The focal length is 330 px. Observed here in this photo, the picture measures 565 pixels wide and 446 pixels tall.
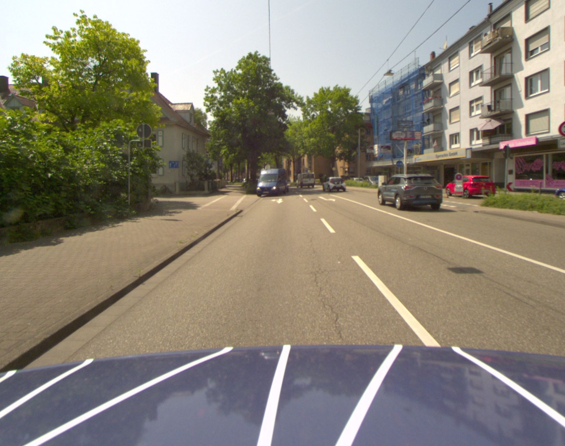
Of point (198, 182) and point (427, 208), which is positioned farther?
point (198, 182)

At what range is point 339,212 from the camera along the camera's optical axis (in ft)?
50.6

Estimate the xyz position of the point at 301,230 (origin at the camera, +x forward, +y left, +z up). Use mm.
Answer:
(10583, -593, -203)

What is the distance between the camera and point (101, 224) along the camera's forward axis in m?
11.0

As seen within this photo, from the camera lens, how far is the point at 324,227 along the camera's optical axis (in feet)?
36.3

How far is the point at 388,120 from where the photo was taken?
48.4 m

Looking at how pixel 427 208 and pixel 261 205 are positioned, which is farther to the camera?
pixel 261 205

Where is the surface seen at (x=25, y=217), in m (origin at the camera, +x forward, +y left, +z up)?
(8.29, 6.37, 0.17)

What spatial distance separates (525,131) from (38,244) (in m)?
30.0

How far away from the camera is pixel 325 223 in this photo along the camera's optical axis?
39.3ft

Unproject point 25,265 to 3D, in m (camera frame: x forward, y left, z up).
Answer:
(6.59, 4.98, -0.78)

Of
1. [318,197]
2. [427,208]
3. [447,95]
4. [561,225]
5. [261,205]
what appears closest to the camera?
[561,225]

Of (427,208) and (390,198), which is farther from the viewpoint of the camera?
(390,198)

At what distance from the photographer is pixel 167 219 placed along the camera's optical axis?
1316 centimetres

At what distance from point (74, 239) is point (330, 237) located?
6954 mm

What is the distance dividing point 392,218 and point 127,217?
1057 cm

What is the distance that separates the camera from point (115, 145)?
14691mm

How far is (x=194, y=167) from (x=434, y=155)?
83.1ft

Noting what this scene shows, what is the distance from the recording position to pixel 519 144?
21.8 metres

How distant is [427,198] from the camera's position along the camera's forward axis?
13.1 m

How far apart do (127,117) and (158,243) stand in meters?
16.0

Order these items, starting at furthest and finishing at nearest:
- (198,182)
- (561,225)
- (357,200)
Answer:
1. (198,182)
2. (357,200)
3. (561,225)

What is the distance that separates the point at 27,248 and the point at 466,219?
13.5 m
